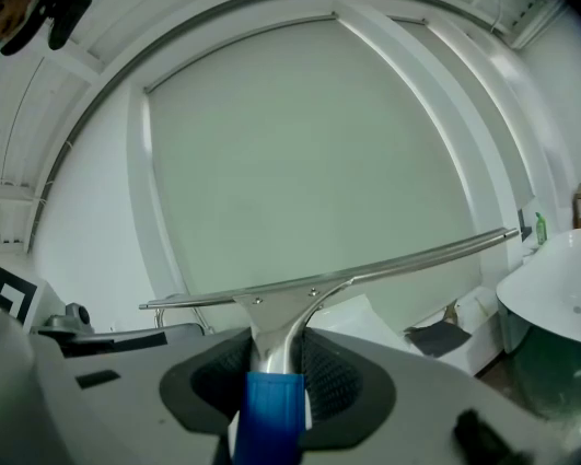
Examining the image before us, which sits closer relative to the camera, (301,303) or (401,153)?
(301,303)

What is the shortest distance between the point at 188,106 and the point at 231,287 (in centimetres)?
111.3

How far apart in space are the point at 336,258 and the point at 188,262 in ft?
2.39

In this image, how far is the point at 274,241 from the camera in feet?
2.39

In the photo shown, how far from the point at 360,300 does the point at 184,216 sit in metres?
0.88

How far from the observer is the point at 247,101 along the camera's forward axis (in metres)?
0.77

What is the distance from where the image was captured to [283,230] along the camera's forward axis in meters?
0.73

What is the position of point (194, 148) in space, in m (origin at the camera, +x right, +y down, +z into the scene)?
(-0.516, -0.472, 0.775)

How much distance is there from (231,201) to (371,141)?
733 millimetres

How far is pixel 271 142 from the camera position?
74.9cm

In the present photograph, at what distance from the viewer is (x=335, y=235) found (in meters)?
0.72

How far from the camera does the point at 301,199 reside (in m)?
0.73

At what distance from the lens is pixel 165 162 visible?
78.5cm

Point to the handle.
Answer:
(267, 428)

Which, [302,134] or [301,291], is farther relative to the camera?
[302,134]

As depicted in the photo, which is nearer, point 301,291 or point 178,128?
point 301,291

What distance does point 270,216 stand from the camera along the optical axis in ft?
2.41

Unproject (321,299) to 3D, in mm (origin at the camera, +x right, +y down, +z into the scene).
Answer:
(20, 42, 100)
